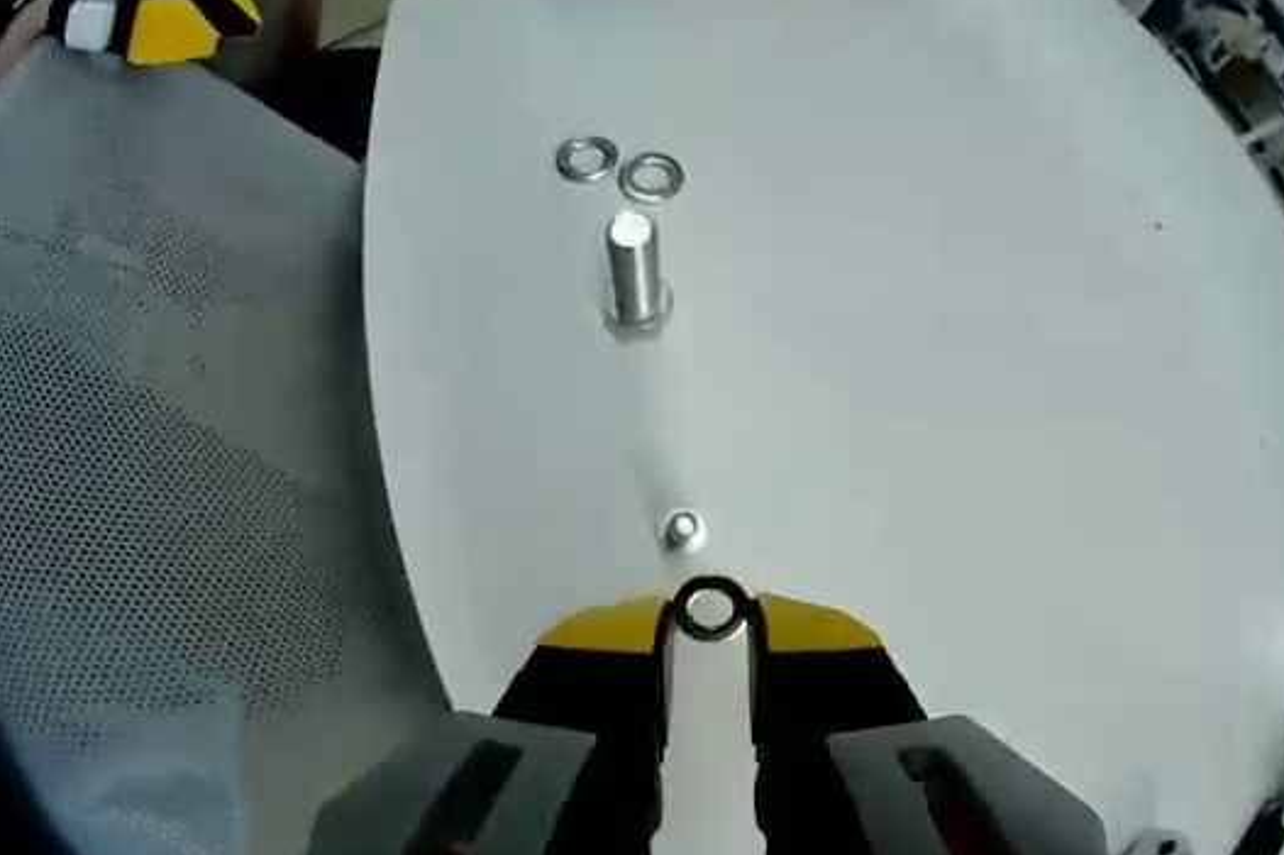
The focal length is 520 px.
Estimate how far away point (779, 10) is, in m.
0.347
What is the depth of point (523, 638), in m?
0.190
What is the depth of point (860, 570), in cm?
20.7
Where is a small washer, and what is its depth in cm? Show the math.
Pixel: (650, 177)
Edges: (618, 178), (684, 178)
Size in the image = 684 − 618 = 66 px
True size ≈ 3.7 cm
Depth = focal length × true size ÷ size in the image = 520 × 3.7 ÷ 66 = 29.2 cm
